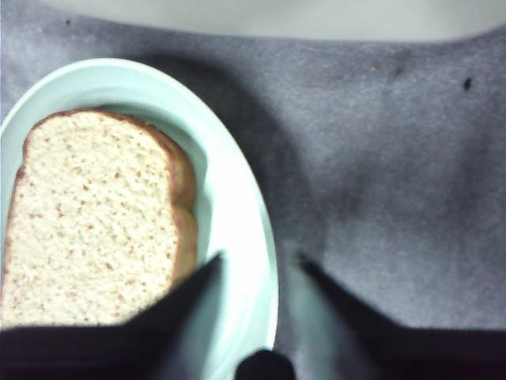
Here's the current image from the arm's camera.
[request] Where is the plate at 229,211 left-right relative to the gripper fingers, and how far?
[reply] left: 1.4 cm
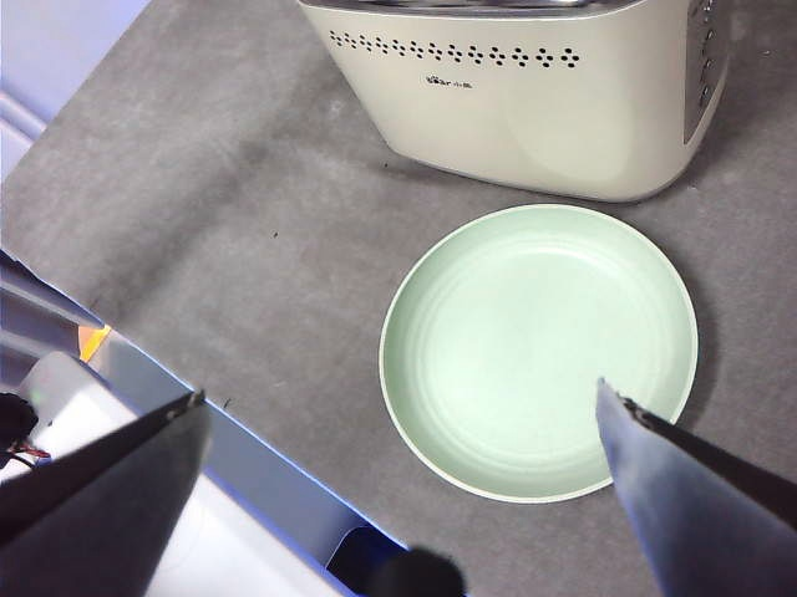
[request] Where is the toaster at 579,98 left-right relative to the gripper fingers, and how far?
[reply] right: 9.3 cm
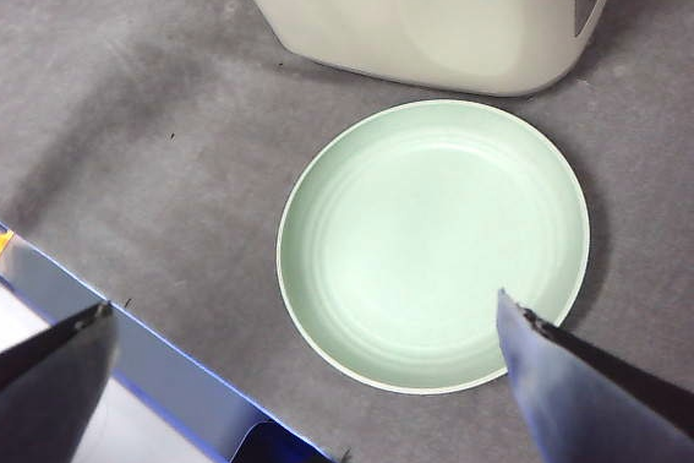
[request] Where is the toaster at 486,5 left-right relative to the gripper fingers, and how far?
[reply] right: 9.7 cm
